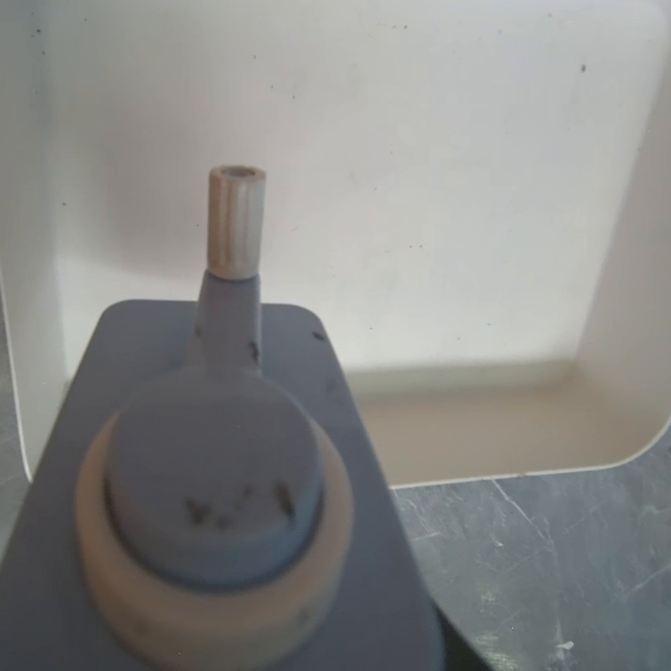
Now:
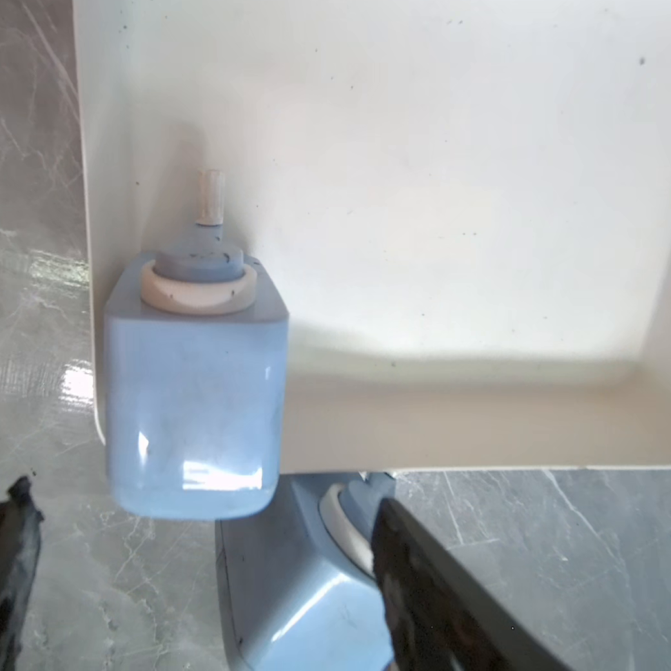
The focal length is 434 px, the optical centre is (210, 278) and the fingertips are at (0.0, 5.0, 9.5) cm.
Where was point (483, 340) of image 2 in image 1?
[429, 349]
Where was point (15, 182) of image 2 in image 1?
out of view
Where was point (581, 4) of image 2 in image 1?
[526, 9]
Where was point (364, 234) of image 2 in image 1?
[311, 250]
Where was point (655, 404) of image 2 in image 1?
[588, 403]
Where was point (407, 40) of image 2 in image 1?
[350, 46]
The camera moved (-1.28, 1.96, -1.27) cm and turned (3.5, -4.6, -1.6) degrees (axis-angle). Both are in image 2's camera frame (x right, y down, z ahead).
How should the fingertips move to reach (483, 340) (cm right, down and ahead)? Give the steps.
Same point in image 1: (429, 349)
Lens distortion: small
Without the rotation = (429, 349) rotated by (-3.5, 4.6, 1.6) degrees = (475, 387)
Disparity in y = 387 - 340 = 47 px
Pixels from centre = 387 - 278 = 109 px
Depth = (focal length × move down - pixels from centre × move ahead) / disparity = (434 × 1.96 - 109 × (-1.27)) / 47 = (850.64 - (-138.43)) / 47 = 989.07 / 47 = 21.0 cm
Right of the camera ≈ 13.2 cm
Down from the camera ≈ 2.8 cm
Offset = (right, down, depth) - fingertips = (13.2, 2.8, 21.0) - (0.0, 5.0, 9.5) = (13.2, -2.2, 11.5) cm
Between the fingers? no
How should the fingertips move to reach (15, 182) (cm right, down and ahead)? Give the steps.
Same point in image 1: out of view, so can't triangulate
Estimated depth ≈ 17.8 cm
Right of the camera ≈ -8.0 cm
Down from the camera ≈ -3.7 cm
Offset = (right, down, depth) - fingertips = (-8.0, -3.7, 17.8) - (0.0, 5.0, 9.5) = (-8.0, -8.7, 8.3) cm
Between the fingers? no
